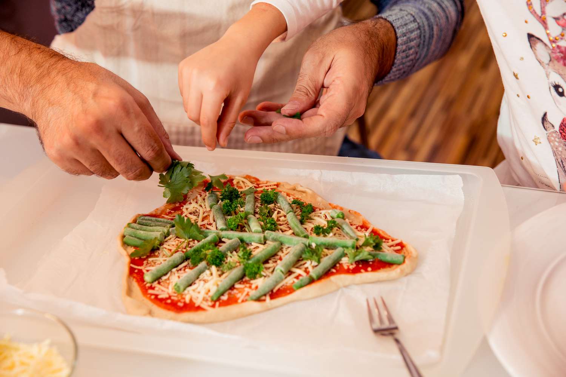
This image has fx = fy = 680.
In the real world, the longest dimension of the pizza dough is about 0.307 meters.
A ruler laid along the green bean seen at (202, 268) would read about 0.087 meters.
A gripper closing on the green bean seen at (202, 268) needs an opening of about 0.010 meters.
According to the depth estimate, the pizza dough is 0.714 meters from the camera.
